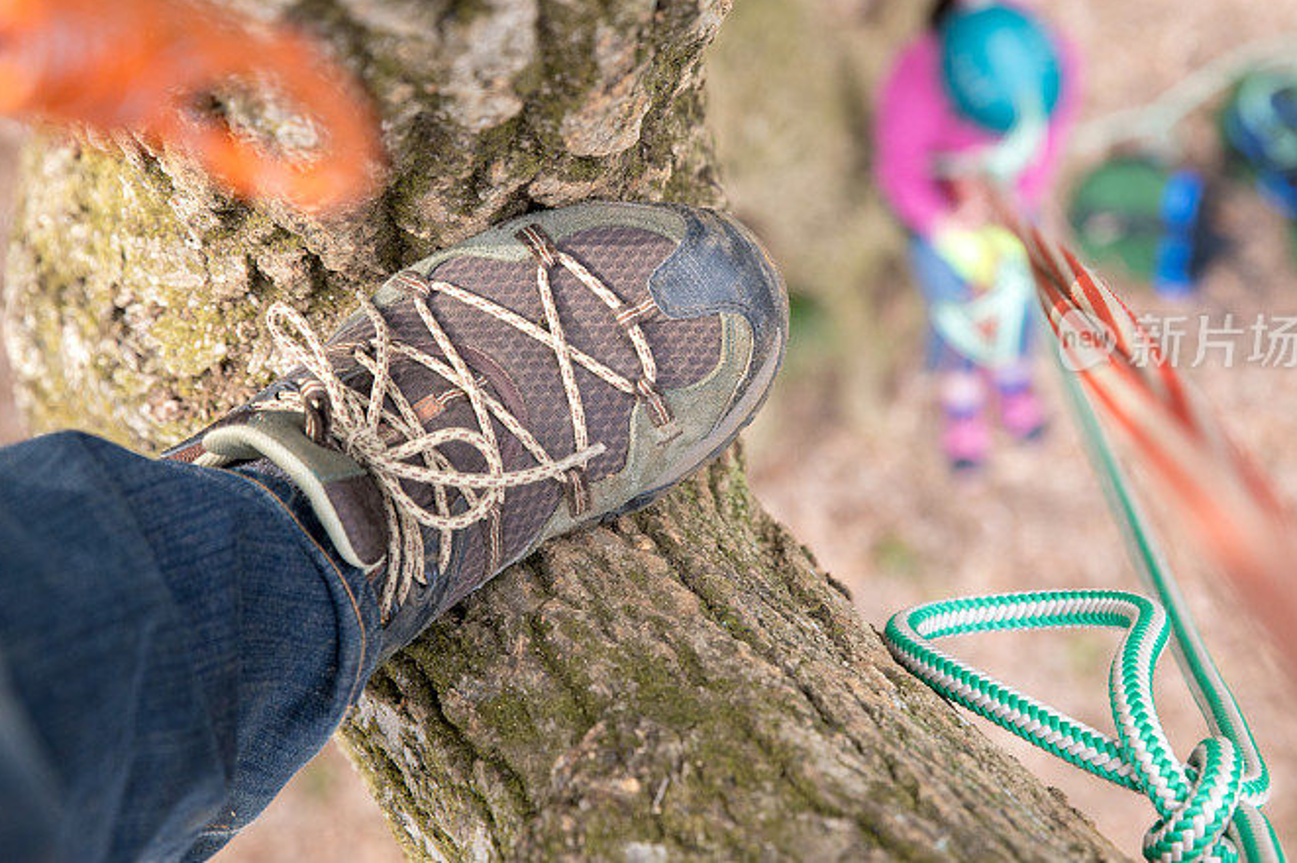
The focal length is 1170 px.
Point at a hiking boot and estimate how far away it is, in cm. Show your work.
Location: (515, 391)
Edge pixels: (167, 456), (779, 279)
Size in pixels = √((779 - 167)² + (456 - 279)²) = 637 px
Physical size ≈ 27.0 cm
Depth = focal length × physical size / size in pixels = 1170 × 27.0 / 637 = 49.6 cm
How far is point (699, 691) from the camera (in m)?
0.45
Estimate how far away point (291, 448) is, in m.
0.45
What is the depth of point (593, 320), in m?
0.51
